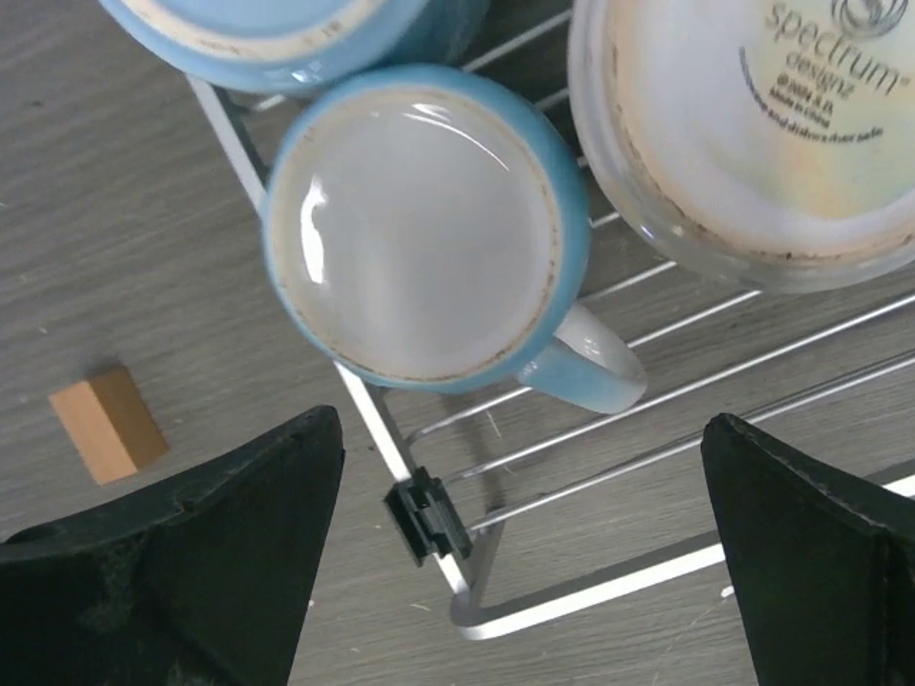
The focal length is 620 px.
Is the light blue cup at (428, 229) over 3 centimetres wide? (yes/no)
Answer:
yes
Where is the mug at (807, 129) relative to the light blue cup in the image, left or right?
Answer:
right
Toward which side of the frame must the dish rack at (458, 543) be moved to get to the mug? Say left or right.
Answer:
right
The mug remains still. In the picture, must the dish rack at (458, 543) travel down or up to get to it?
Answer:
up
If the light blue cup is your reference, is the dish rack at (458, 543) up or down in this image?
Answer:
down
